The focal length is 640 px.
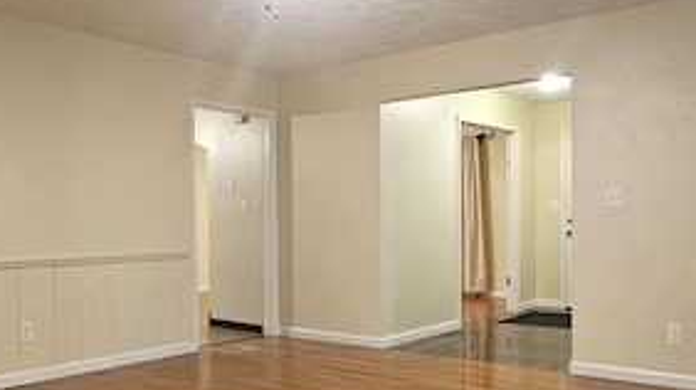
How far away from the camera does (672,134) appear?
3.89 meters

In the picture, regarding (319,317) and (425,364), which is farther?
(319,317)

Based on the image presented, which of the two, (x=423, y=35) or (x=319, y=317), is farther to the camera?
(x=319, y=317)

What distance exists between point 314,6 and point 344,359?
8.56 ft

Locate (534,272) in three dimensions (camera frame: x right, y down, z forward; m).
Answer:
(2.25, 0.94, 7.46)

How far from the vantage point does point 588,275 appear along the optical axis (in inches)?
165

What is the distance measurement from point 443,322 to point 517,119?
258 cm

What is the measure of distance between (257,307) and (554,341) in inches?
112

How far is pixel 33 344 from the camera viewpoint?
454 centimetres

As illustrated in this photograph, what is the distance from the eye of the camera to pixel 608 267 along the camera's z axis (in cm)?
412

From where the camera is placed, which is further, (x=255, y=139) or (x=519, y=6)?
(x=255, y=139)

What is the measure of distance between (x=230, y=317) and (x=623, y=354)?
4.03m

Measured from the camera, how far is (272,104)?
6.19 metres

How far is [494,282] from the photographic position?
26.7 ft

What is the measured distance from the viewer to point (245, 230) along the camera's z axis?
257 inches

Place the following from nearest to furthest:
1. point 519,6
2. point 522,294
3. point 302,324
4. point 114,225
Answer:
point 519,6
point 114,225
point 302,324
point 522,294

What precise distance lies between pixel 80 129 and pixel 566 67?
3.48 meters

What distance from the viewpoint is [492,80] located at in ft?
15.6

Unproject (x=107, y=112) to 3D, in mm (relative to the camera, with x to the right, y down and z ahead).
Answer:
(-1768, -601, 4998)

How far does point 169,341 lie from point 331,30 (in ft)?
9.14

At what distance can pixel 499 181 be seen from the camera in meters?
7.73

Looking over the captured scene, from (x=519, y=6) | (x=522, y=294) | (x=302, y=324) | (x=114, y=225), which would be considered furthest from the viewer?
(x=522, y=294)

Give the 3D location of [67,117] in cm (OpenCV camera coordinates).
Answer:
(-197, -54, 479)
